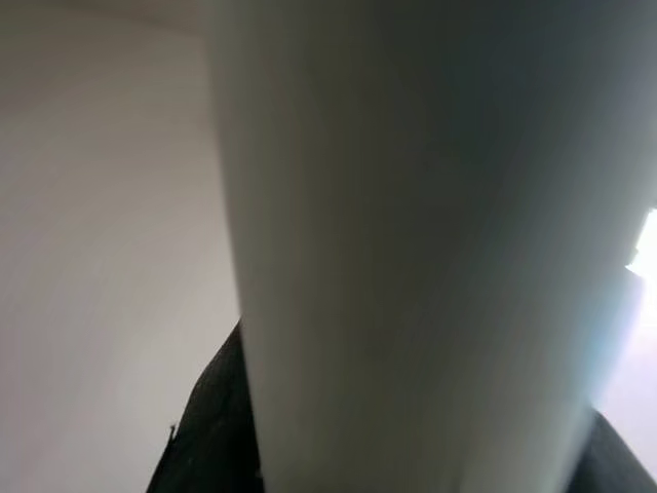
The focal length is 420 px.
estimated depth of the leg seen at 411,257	0.07m
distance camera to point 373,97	0.08m
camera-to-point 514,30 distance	0.08m
